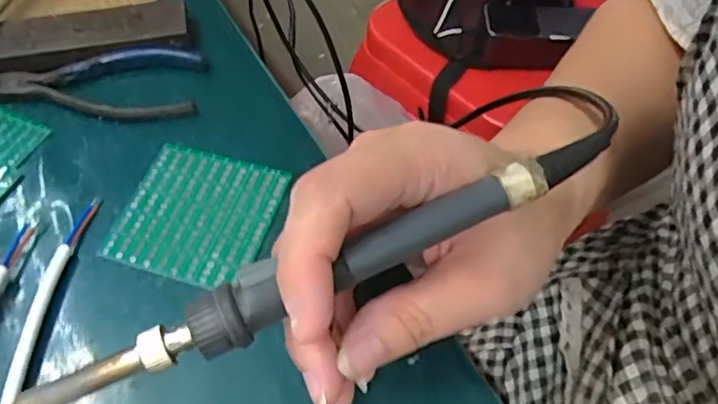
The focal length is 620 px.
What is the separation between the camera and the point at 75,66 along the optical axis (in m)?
0.330

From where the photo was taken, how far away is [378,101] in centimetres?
72.4

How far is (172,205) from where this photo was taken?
28.9 centimetres

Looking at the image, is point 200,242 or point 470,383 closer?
point 470,383

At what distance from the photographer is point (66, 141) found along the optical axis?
31.3 centimetres

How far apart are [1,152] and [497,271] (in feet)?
0.843

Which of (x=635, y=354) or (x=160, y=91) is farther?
(x=160, y=91)

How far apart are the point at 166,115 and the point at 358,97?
40.9 cm

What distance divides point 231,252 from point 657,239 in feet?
0.733

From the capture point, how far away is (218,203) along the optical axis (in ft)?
0.949

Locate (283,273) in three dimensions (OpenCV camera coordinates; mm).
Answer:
(-21, 20, 172)

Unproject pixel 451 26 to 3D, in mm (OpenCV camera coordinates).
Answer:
(112, -215, 755)

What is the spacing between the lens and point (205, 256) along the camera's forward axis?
0.273 m

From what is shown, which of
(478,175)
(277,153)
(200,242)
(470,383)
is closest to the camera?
(478,175)

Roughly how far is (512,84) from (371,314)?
572 millimetres

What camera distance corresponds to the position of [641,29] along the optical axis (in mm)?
350

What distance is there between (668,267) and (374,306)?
17.7cm

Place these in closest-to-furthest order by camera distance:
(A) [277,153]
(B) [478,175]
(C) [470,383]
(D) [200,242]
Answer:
(B) [478,175]
(C) [470,383]
(D) [200,242]
(A) [277,153]

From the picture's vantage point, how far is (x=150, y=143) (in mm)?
309

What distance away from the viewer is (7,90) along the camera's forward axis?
12.82 inches

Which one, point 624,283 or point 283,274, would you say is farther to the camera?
point 624,283

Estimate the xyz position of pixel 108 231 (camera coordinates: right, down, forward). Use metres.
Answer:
(-0.118, 0.014, 0.281)
